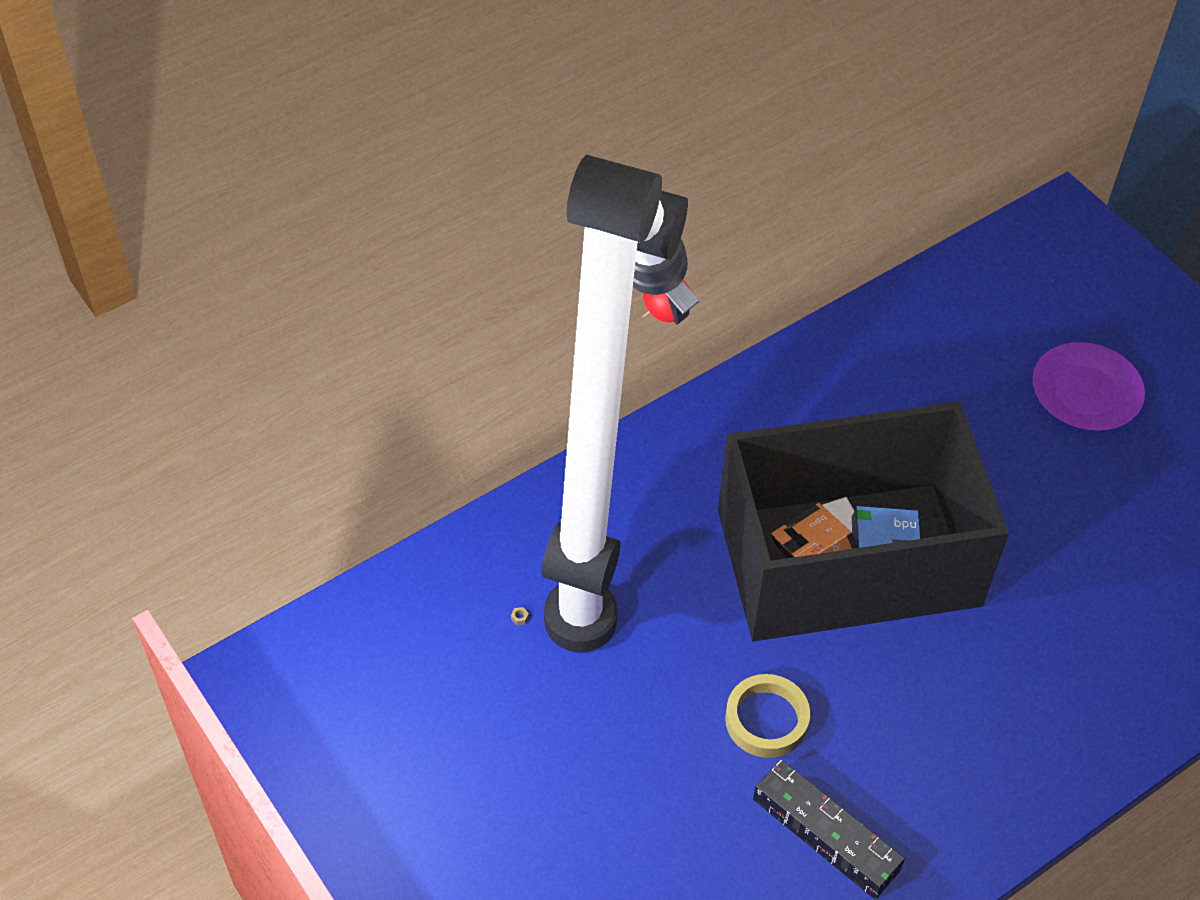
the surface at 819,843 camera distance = 211 centimeters
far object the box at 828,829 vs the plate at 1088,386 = the plate
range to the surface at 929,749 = 221 centimeters
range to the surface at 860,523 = 232 centimeters
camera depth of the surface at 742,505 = 223 centimeters
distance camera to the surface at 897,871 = 210 centimeters
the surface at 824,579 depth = 220 centimeters
